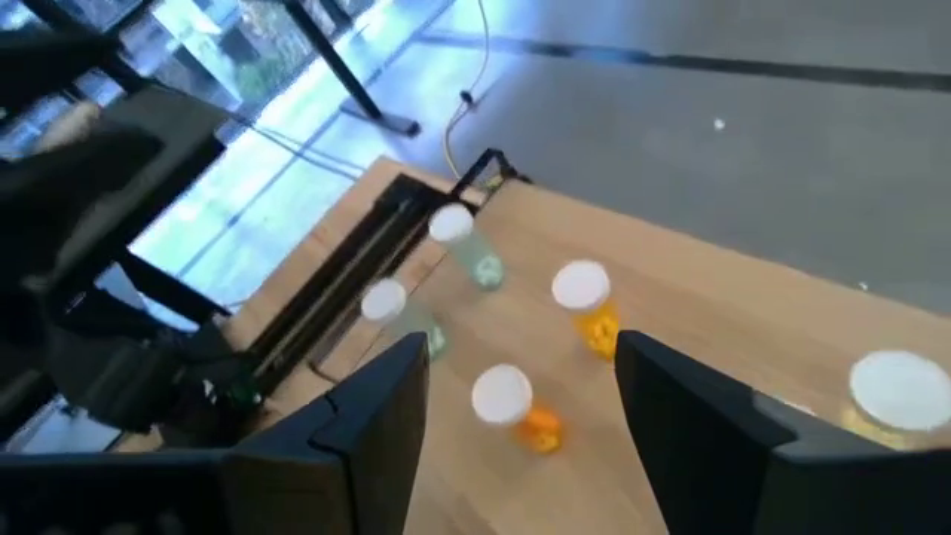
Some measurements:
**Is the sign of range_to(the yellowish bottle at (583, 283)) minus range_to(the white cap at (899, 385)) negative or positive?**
positive

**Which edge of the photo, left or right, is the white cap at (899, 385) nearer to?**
right

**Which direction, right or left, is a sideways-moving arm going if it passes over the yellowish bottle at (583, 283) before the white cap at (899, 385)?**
right

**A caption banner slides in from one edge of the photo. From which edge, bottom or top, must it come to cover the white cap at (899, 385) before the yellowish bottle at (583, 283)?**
bottom

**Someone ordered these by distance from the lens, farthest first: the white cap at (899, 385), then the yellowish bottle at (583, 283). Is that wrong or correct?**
wrong

